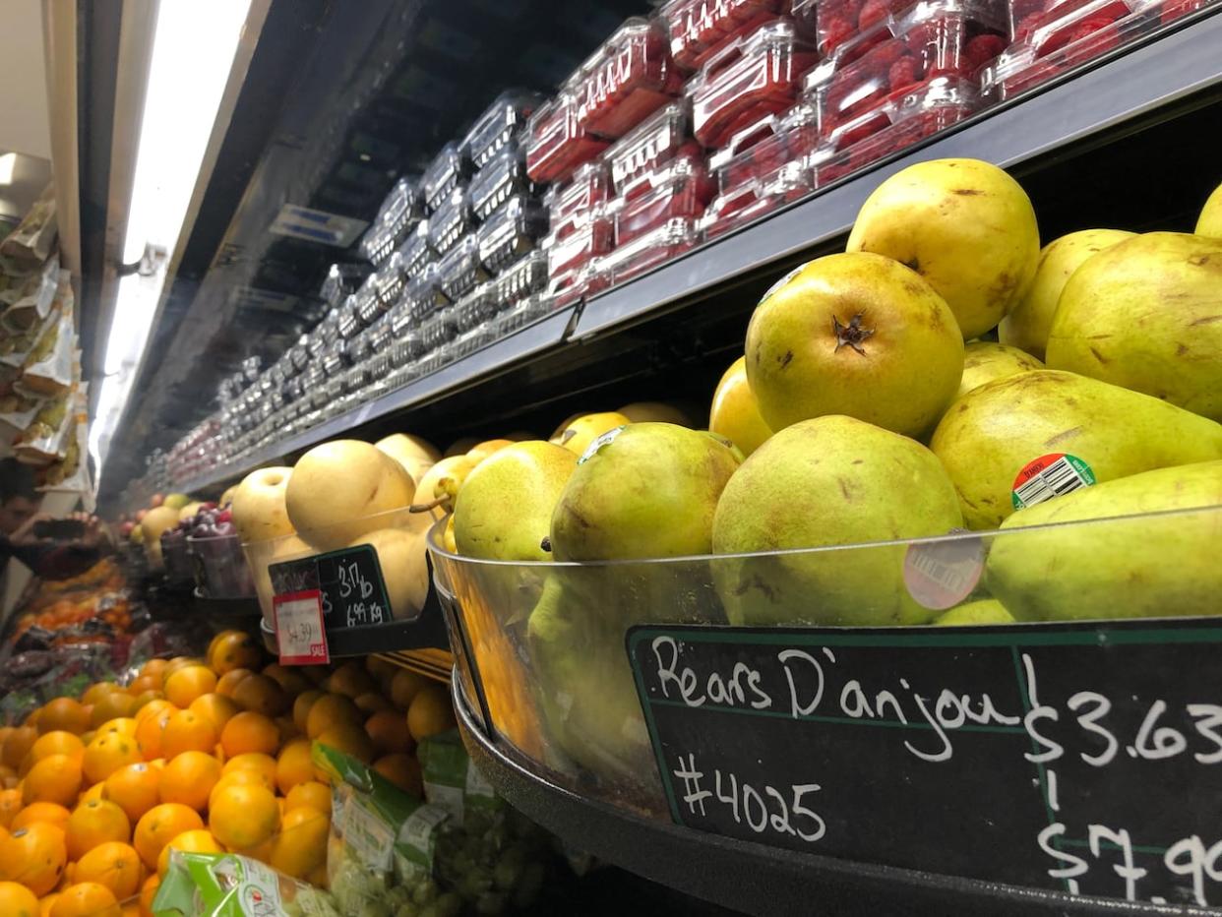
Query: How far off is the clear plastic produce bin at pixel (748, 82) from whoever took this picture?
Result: about 669 millimeters
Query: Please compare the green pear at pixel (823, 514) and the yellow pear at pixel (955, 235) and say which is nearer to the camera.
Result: the green pear
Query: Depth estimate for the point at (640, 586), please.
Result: about 322 millimeters
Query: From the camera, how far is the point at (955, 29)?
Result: about 540 millimeters
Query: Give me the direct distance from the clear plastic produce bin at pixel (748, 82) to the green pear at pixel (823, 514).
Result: about 431 millimeters
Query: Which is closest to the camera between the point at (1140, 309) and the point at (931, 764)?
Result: the point at (931, 764)
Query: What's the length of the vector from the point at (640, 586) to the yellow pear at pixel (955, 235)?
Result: about 201 millimeters
